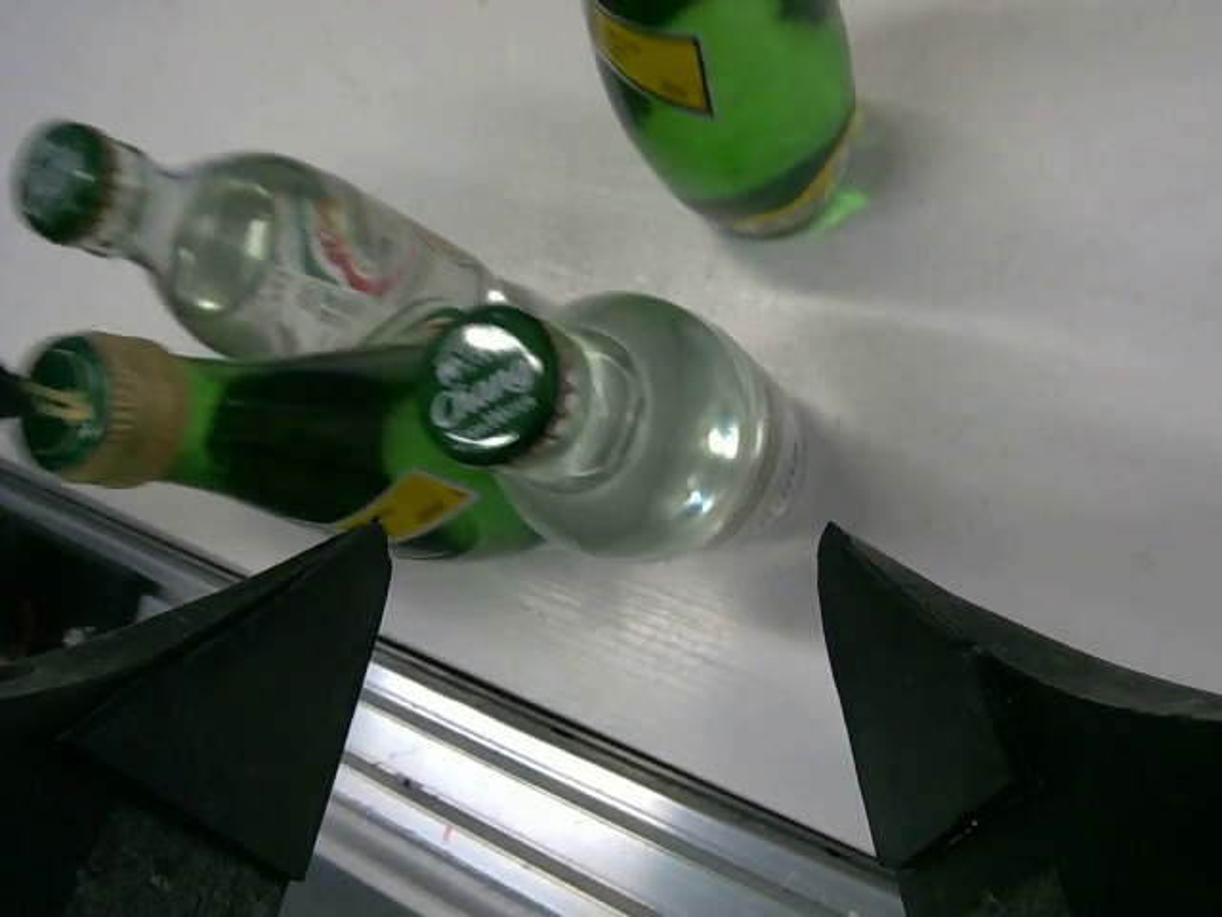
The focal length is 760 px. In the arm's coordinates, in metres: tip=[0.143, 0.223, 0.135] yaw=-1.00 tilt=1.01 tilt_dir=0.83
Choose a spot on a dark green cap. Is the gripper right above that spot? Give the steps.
Dark green cap: at (489, 381)
Where the gripper would land: (627, 545)
Gap right in the picture ~ -0.002 m
Gap up in the picture ~ 0.028 m
Picture right, in the arm's axes = (cos(yaw), sin(yaw)) = (cos(-1.00), sin(-1.00)) = (0.540, -0.841)
Picture up, in the arm's axes = (-sin(yaw), cos(yaw)) = (0.841, 0.540)
Move = gap right * picture right + gap up * picture up = -0.002 * (0.540, -0.841) + 0.028 * (0.841, 0.540) = (0.022, 0.017) m
Goal = tip + move = (0.143, 0.223) + (0.022, 0.017) = (0.165, 0.240) m
Length of the move = sqrt(0.022**2 + 0.017**2) = 0.028 m
Lined up (within 0.02 m)? 0.028 >= 0.02, so no
